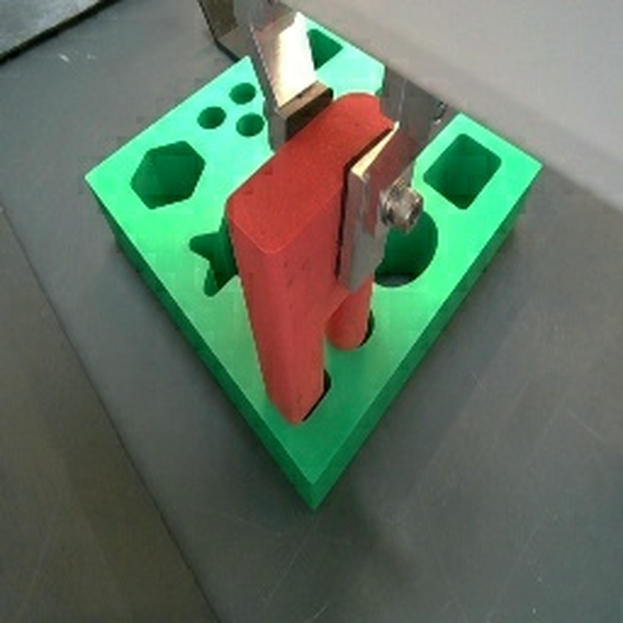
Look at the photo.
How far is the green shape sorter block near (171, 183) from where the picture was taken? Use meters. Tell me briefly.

Around 0.298 meters.

